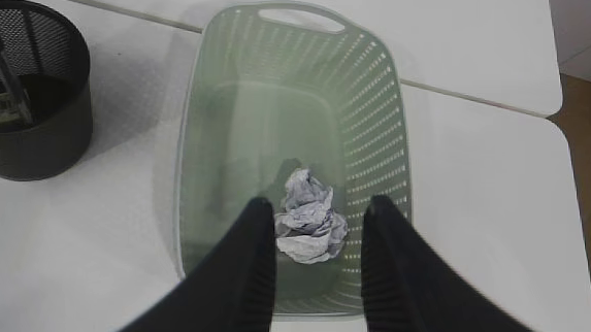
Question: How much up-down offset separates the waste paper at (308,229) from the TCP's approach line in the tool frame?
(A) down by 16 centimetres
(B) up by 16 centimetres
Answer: (A)

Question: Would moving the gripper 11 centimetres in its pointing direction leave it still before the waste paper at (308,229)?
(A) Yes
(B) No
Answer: (A)

